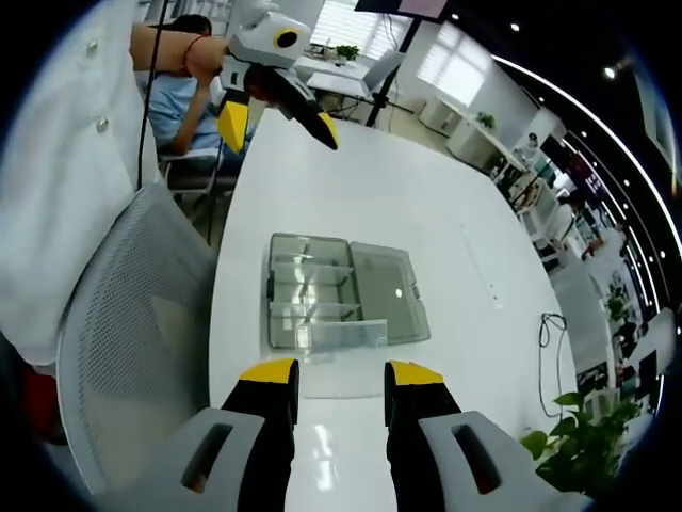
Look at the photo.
### Can you see whether the spot at pixel 410,228 or the spot at pixel 325,239 is farther from the camera? Reply in plain English.
It would be the spot at pixel 410,228.

### Need depth of the box at pixel 341,289 from the camera. Report lengths in mm. Reply in plain English.
337 mm, roughly.

### Compute the depth difference, the spot at pixel 317,208 minus the spot at pixel 288,268. Report lengths in mm. Reply in plain English.
It's 92 mm deeper.

### Could you tell me how far apart the spot at pixel 288,268 and the spot at pixel 410,228 really are (mm)? Reply in plain English.
The distance is about 292 mm.

